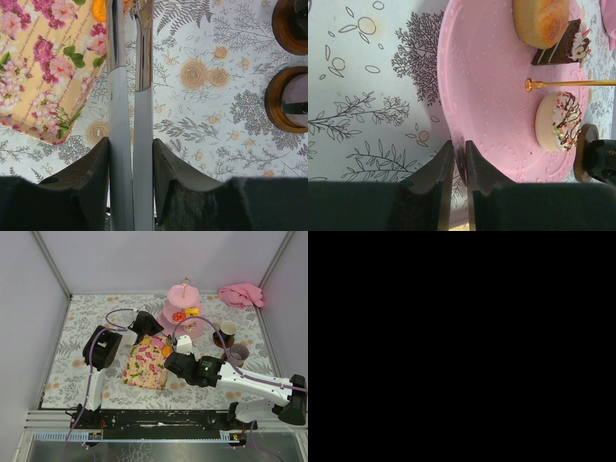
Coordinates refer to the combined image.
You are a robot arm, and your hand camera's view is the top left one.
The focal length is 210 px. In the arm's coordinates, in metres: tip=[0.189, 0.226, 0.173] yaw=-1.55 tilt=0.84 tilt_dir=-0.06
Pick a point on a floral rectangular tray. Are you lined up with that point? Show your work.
Floral rectangular tray: at (23, 63)
Going straight down, the gripper lands at: (131, 143)
Gap right in the image ≈ -0.142 m
Gap up in the image ≈ 0.091 m
Image right, in the arm's axes = (cos(yaw), sin(yaw)) = (cos(-1.55), sin(-1.55)) = (0.021, -1.000)
Image up, in the arm's axes = (-sin(yaw), cos(yaw)) = (1.000, 0.021)
Move = gap right × image right + gap up × image up = -0.142 × (0.021, -1.000) + 0.091 × (1.000, 0.021) = (0.088, 0.144) m
New position = tip + move = (0.189, 0.226) + (0.088, 0.144) = (0.277, 0.370) m
Distance to move = √(0.088² + 0.144²) = 0.169 m
Lined up (within 0.02 m)? 0.169 ≥ 0.02, so no
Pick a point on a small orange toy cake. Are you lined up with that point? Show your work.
Small orange toy cake: at (99, 9)
Going straight down, the gripper lands at: (131, 143)
Gap right in the image ≈ -0.034 m
Gap up in the image ≈ 0.165 m
Image right, in the arm's axes = (cos(yaw), sin(yaw)) = (cos(-1.55), sin(-1.55)) = (0.021, -1.000)
Image up, in the arm's axes = (-sin(yaw), cos(yaw)) = (1.000, 0.021)
Move = gap right × image right + gap up × image up = -0.034 × (0.021, -1.000) + 0.165 × (1.000, 0.021) = (0.164, 0.037) m
New position = tip + move = (0.189, 0.226) + (0.164, 0.037) = (0.353, 0.263) m
Distance to move = √(0.164² + 0.037²) = 0.168 m
Lined up (within 0.02 m)? 0.168 ≥ 0.02, so no
